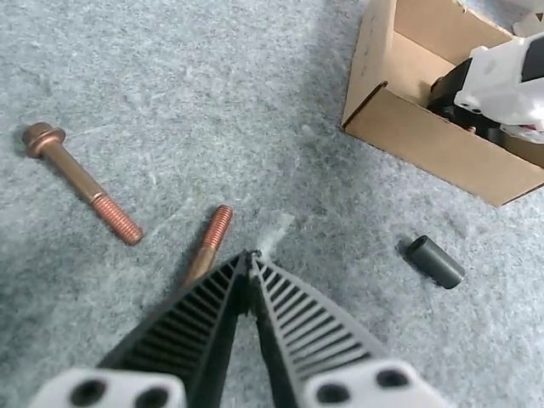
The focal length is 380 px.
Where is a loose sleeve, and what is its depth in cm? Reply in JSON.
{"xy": [436, 262], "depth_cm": 24.3}
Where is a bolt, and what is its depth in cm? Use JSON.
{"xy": [209, 242], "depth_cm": 19.8}
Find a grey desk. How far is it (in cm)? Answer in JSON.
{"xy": [212, 85], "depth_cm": 25.6}
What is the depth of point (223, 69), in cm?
26.6
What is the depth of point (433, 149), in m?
0.274
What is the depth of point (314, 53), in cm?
31.0
